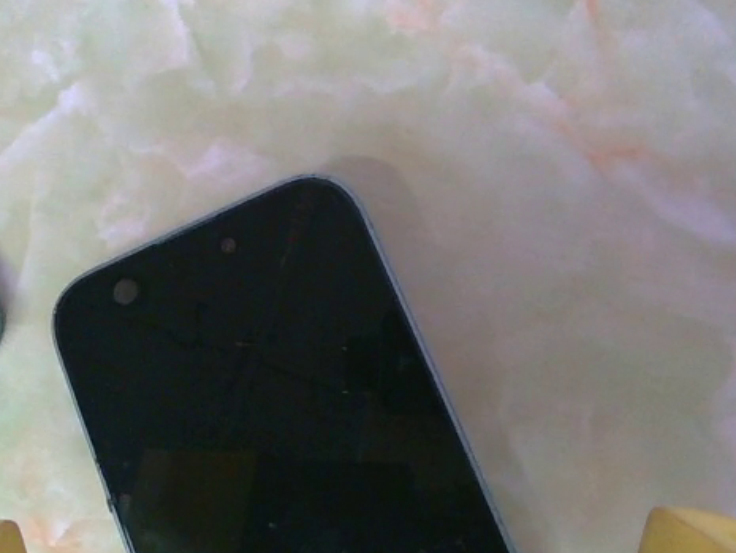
1. I'd like the distance from the camera to the surface at x=293, y=56. Reply in plain English.
14.3 cm.
2. please estimate depth for the surface at x=694, y=309
Reply in plain English.
The surface at x=694, y=309 sits about 12.8 cm away.
3. Please compute the straight-line distance between the surface at x=255, y=545 and the surface at x=694, y=309. Reply in plain English.
About 9.9 cm.
4. Tell me how far into the scene the surface at x=689, y=157 sits, measured from the camera. Reply in plain English.
Roughly 13.3 cm.
5. Which one is more distant from the lens: the surface at x=255, y=545 or the surface at x=119, y=133? Reply in plain English.
The surface at x=119, y=133, I'd say.
